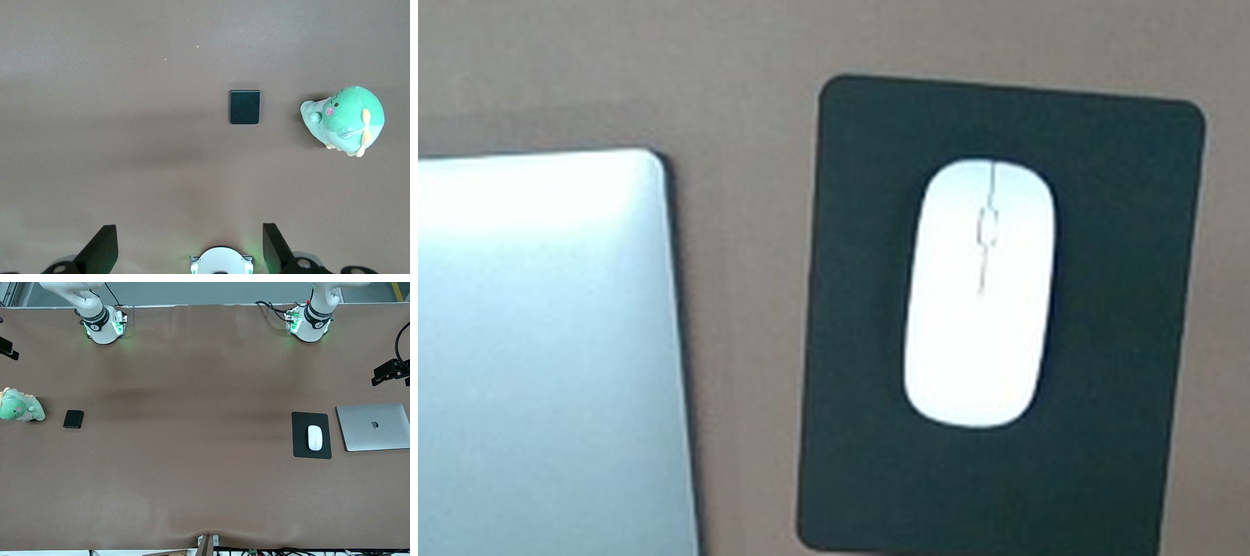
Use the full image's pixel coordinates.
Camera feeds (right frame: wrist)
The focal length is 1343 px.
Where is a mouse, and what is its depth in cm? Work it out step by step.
Pixel: (975, 288)
Edges: (967, 427), (994, 159)
Size in pixels = √((994 - 967)² + (427 - 159)²) = 269 px
True size ≈ 11.3 cm
Depth = focal length · true size / size in pixels = 1343 · 11.3 / 269 = 56.4 cm
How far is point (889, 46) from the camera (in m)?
0.562
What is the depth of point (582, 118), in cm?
56.5
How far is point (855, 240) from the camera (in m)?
0.578
